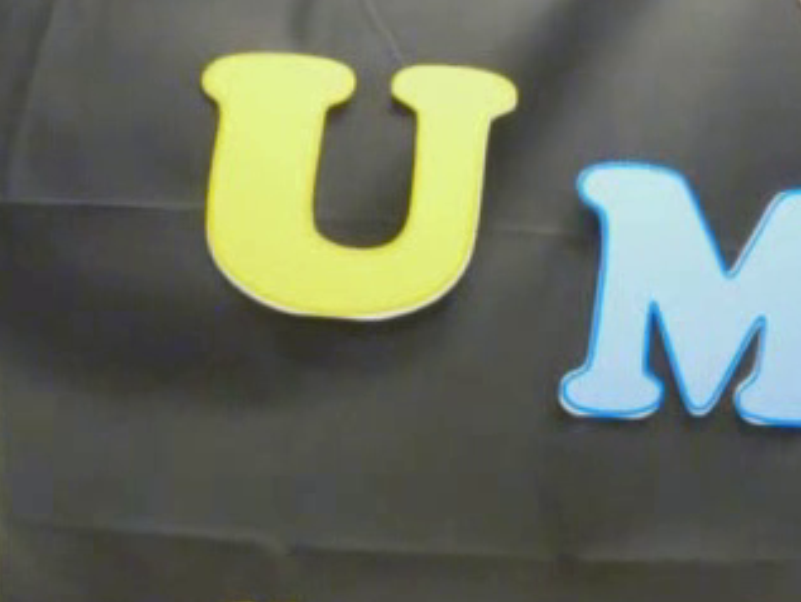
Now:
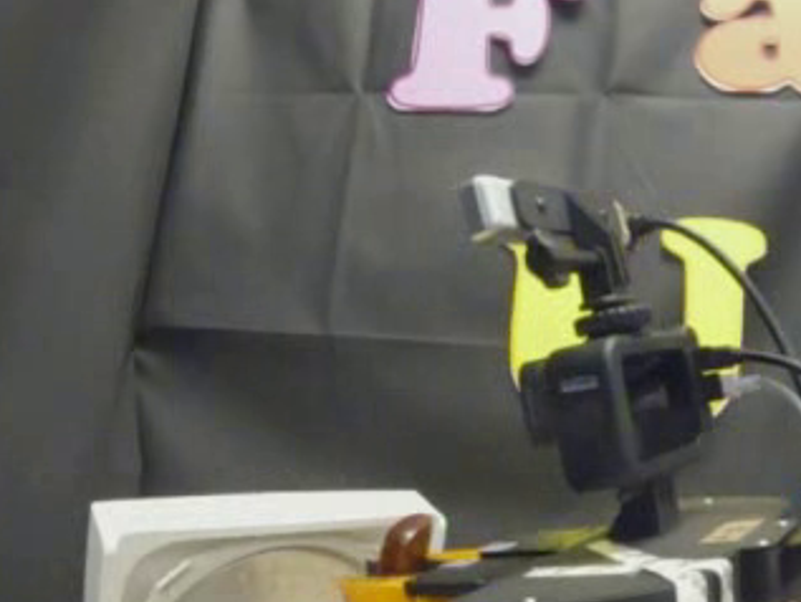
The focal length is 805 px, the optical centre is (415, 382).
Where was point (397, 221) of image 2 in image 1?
[94, 74]
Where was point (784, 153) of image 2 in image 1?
[552, 2]
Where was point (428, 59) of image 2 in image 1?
out of view
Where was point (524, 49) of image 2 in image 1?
out of view
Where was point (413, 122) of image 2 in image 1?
out of view
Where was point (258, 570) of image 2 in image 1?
out of view
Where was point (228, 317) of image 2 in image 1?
out of view
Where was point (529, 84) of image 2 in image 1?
out of view
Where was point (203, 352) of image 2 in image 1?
out of view
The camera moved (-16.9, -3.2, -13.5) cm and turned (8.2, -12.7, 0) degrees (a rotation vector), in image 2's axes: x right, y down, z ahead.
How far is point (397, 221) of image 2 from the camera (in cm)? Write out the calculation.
Same point in image 1: (94, 74)
Lens distortion: too large to triangulate
Depth by eye ≈ 114.2 cm
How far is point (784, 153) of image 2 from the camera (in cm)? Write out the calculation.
Same point in image 1: (552, 2)
Lens distortion: too large to triangulate
Depth by eye ≈ 104.5 cm
